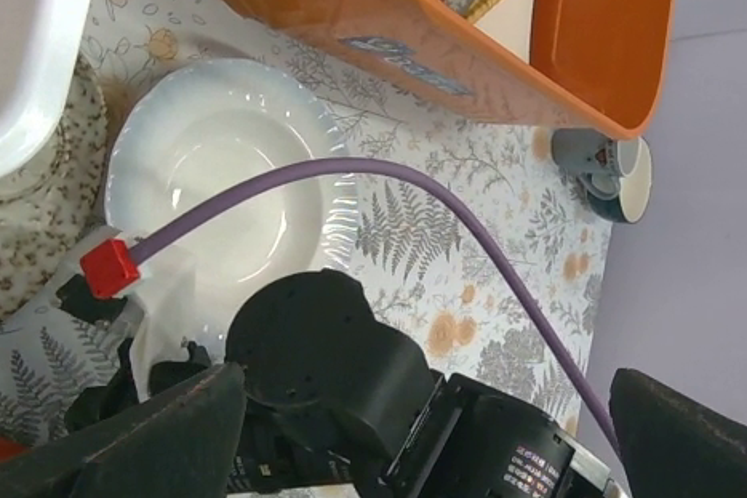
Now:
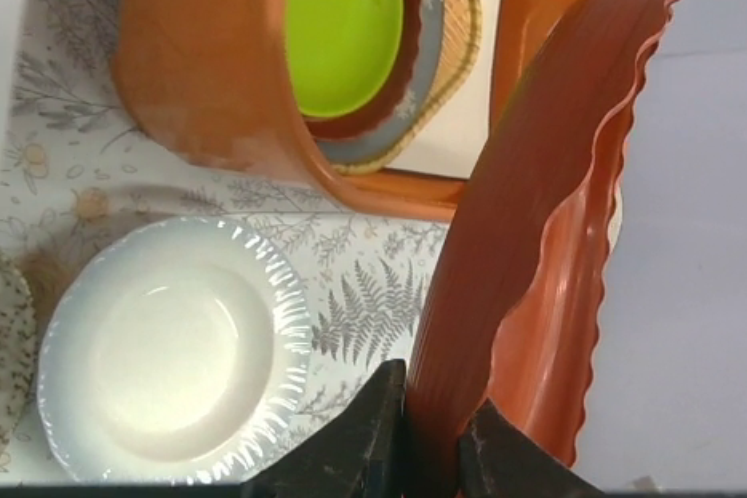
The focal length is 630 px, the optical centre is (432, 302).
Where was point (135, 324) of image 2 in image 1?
[194, 167]
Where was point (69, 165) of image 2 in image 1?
[146, 1]
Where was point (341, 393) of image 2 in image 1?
[379, 300]
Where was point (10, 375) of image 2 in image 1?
[77, 186]
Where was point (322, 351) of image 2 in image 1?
[363, 252]
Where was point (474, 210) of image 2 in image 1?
moved
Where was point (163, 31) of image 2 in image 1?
out of view
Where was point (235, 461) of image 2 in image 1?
hidden
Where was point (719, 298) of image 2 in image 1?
out of view
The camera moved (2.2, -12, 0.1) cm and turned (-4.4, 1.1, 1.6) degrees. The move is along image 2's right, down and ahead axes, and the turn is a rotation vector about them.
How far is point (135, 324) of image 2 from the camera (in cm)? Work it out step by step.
Match in image 1: (194, 167)
Lens distortion: small
Corrected for the turn = (194, 167) rotated by (4.4, -1.1, -1.6) degrees = (171, 121)
Parallax in y = 121 - 324 = -203 px
Pixels from centre = 121 - 302 = -181 px
Depth = (focal length * move down - pixels from centre * move ahead) / parallax = (630 * (-12) - (-181) * 0.1) / (-203) = (-7560 - (-18.1)) / (-203) = -7541.9 / (-203) = 37.2 cm
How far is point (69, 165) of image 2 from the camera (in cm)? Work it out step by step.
Match in image 1: (146, 1)
Lens distortion: small
Corrected for the turn = (146, 1) rotated by (4.4, -1.1, -1.6) degrees = (110, -55)
Parallax in y = -55 - 165 = -220 px
Pixels from centre = -55 - 302 = -357 px
Depth = (focal length * move down - pixels from centre * move ahead) / parallax = (630 * (-12) - (-357) * 0.1) / (-220) = (-7560 - (-35.7)) / (-220) = -7524.3 / (-220) = 34.2 cm
